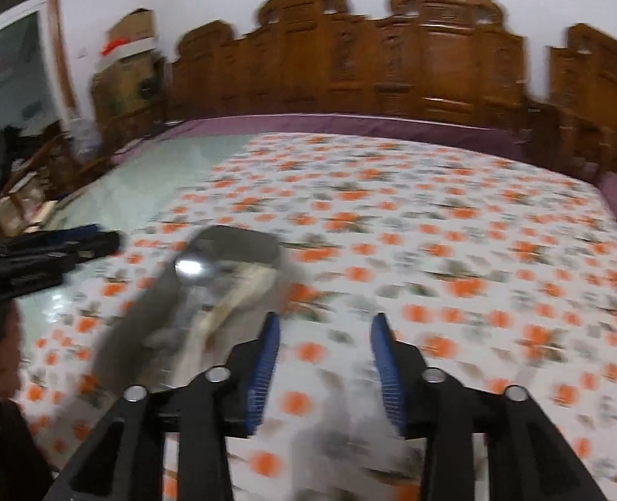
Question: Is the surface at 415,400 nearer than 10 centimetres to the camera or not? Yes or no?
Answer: yes

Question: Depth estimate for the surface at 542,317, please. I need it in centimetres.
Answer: 21.1 centimetres

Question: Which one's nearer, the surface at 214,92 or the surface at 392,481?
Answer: the surface at 392,481

